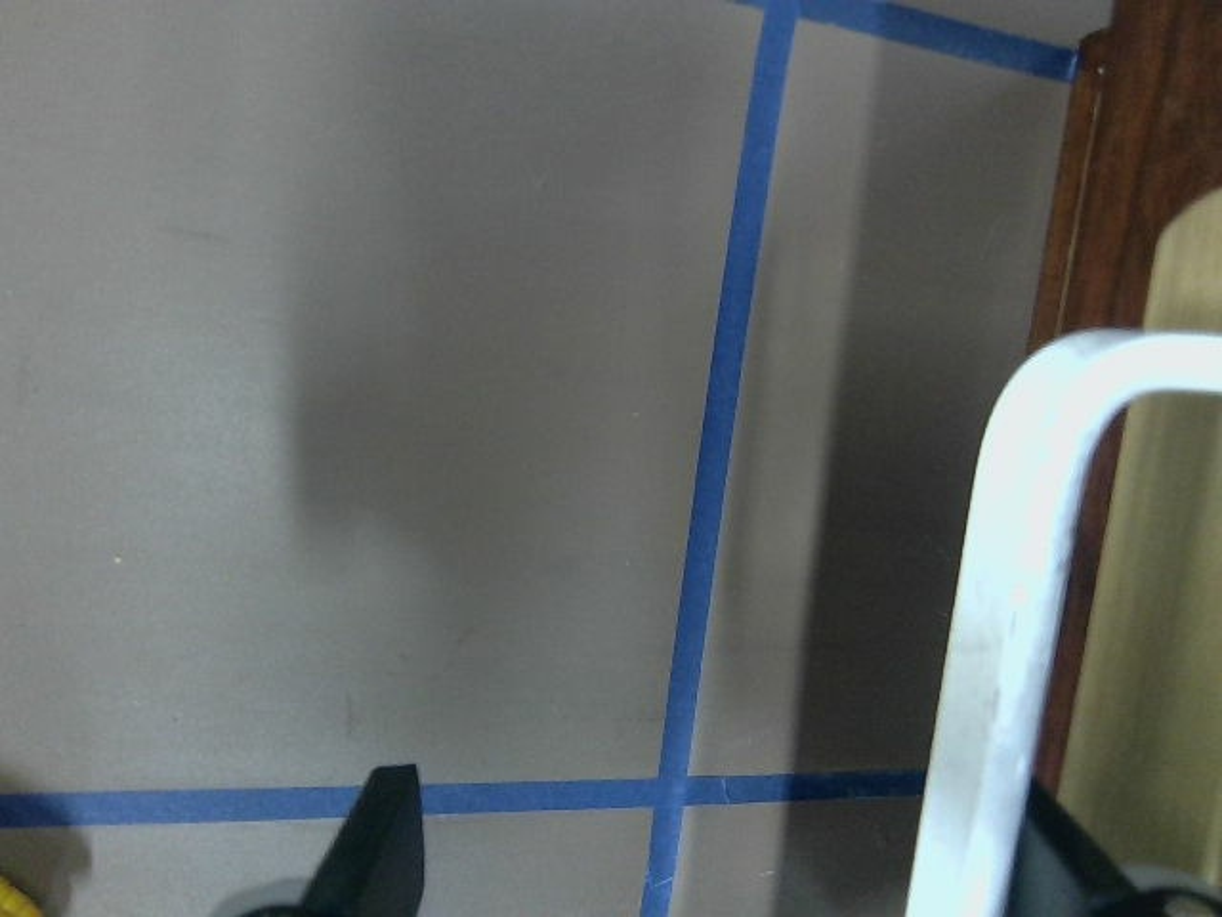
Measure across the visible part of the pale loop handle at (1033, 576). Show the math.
True size ≈ 9.3 cm
Edges: (915, 857), (1136, 333)
Size in the image = √((1136 - 915)² + (857 - 333)²) = 569 px
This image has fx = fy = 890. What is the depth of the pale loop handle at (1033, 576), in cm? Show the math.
Depth = focal length × true size / size in the image = 890 × 9.3 / 569 = 14.5 cm
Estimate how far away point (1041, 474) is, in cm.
13.8
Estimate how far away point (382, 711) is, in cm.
25.7
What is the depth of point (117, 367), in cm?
22.3
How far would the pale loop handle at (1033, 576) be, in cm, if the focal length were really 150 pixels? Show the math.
Depth = focal length × true size / size in the image = 150 × 9.3 / 569 = 2.5 cm
